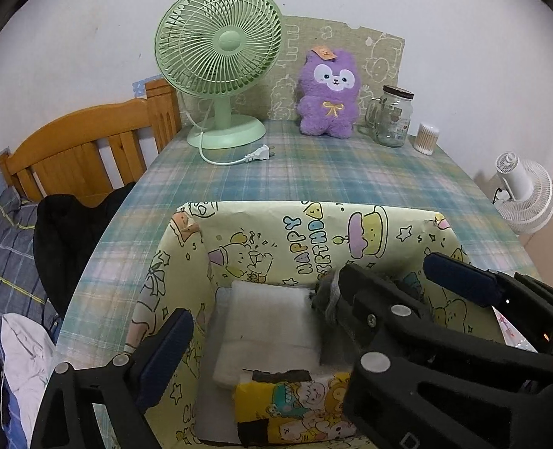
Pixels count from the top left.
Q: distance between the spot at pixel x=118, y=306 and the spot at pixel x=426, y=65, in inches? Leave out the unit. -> 31.1
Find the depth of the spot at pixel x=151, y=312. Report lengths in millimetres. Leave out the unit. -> 97
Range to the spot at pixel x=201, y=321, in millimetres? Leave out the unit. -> 157
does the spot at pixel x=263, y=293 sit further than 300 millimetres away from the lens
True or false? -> false
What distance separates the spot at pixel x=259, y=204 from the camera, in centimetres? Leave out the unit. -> 14.9
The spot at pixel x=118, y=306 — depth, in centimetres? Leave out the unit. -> 19.0
